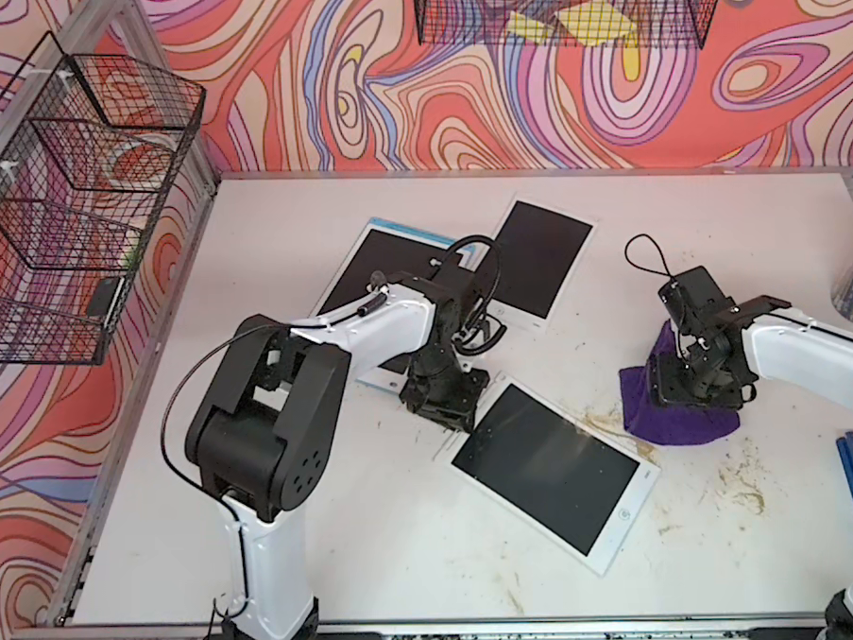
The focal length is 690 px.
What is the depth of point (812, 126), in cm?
120.2
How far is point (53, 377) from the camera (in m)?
0.858
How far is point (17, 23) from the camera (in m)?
0.788
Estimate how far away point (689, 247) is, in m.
1.127
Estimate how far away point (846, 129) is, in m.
1.211
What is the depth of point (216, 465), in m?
0.517
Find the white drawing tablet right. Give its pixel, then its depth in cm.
(576, 486), 88.3 cm
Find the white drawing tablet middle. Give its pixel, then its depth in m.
(536, 248), 1.134 m
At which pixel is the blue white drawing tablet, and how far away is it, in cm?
(403, 250), 112.7 cm
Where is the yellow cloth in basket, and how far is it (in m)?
(595, 22), 0.926 m
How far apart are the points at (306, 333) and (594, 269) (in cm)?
62.8
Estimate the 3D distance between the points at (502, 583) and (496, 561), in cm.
2.8
